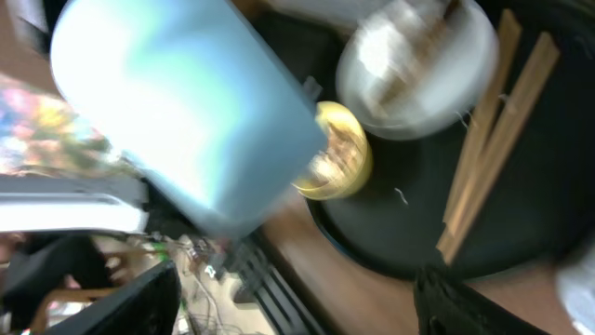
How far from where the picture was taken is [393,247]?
1.142 ft

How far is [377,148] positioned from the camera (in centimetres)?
39.6

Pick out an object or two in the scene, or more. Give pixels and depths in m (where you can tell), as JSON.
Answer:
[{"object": "cup", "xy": [177, 102]}, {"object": "bowl", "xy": [339, 153], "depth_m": 0.408}]

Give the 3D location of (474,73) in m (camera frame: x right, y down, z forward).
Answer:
(0.203, -0.106, 0.338)

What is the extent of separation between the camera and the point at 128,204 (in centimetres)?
37.9

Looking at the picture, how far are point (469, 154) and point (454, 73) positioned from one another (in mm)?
103

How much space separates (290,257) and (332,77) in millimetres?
280

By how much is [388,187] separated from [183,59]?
30.9 cm

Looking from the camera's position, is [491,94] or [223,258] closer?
[491,94]

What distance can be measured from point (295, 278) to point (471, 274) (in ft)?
0.74

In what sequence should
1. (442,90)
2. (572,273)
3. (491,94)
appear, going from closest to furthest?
(572,273) < (491,94) < (442,90)

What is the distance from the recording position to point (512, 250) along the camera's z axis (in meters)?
0.28

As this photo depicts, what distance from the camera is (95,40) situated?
11.1 cm

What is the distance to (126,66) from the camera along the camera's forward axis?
0.11m

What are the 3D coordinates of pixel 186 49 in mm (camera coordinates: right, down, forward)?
(-42, -45, 116)

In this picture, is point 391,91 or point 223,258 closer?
point 391,91

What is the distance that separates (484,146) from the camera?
1.028 ft

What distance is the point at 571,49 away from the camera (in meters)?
0.29
